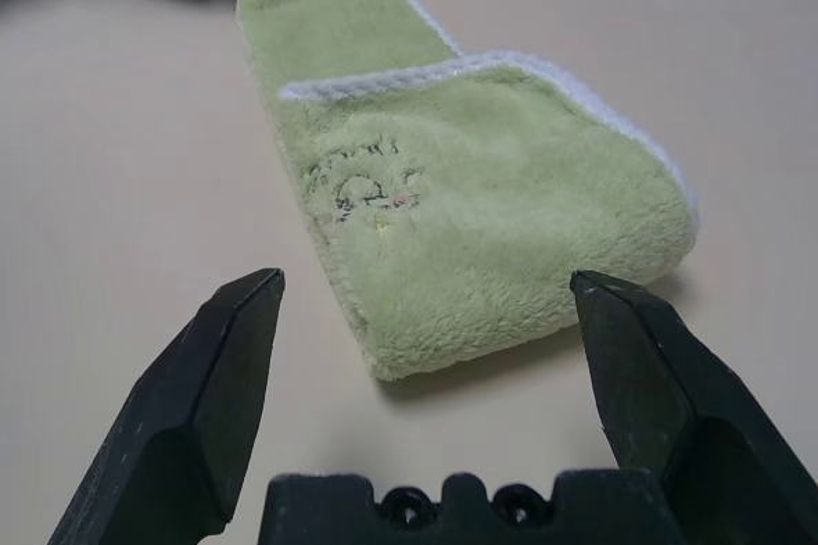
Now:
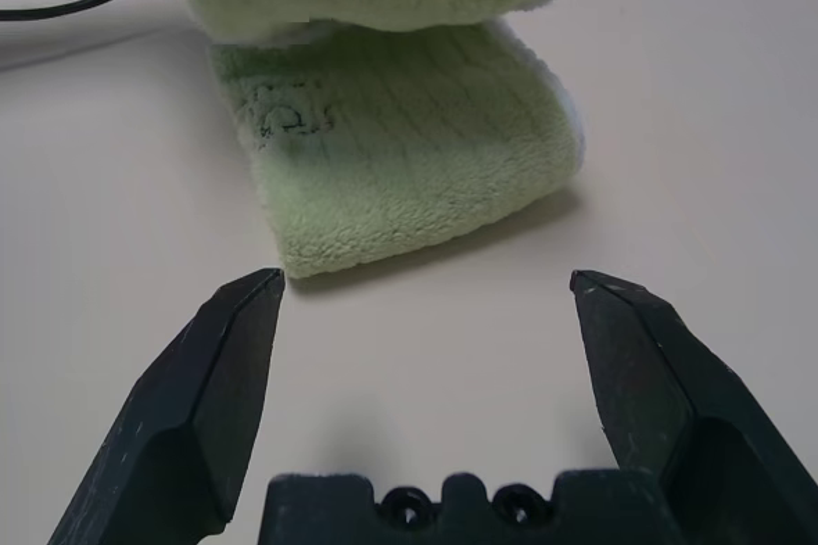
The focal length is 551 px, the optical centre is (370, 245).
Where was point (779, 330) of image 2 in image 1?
out of view
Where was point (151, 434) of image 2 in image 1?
on the gripper
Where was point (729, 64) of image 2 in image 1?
[787, 104]
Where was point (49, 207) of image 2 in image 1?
[98, 274]
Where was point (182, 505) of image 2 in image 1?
on the gripper
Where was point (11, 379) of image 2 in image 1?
[70, 478]
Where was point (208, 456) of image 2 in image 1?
on the gripper
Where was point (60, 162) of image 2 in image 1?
[106, 223]
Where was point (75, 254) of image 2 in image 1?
[130, 329]
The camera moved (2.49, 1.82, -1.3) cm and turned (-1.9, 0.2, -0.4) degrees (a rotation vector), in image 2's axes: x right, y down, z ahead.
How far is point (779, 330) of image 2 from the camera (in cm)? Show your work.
In image 1: out of view, so can't triangulate
Depth by eye ≈ 19.8 cm
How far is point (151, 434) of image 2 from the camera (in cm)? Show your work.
In image 1: it moves with the camera, so can't triangulate
Depth by eye ≈ 7.4 cm
